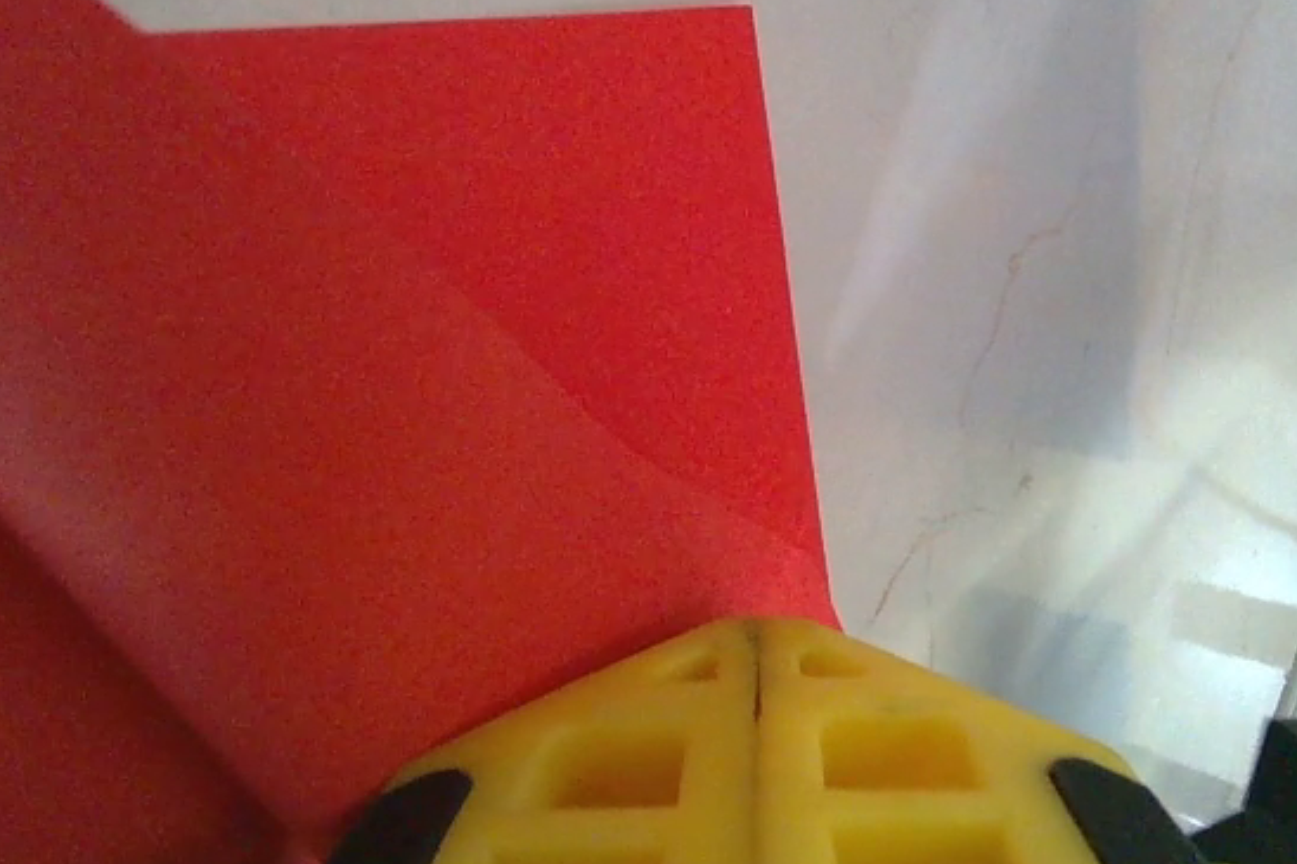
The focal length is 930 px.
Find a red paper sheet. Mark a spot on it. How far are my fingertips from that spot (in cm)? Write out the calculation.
Where the fingertips would meet: pixel (760, 667), depth ≈ 9.4 cm
Red paper sheet: pixel (282, 446), depth ≈ 6.0 cm
Ahead = object depth - fingertip depth = 6.0 - 9.4 = -3.4 cm
Right of the fingertips ≈ -3.2 cm
Down from the fingertips ≈ -2.7 cm
Distance = √(ahead² + right² + down²) = √((-3.4)² + (-3.2)² + (-2.7)²) = 5.4 cm
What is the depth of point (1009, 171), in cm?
15.0
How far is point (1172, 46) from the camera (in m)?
0.219
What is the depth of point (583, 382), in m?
0.080
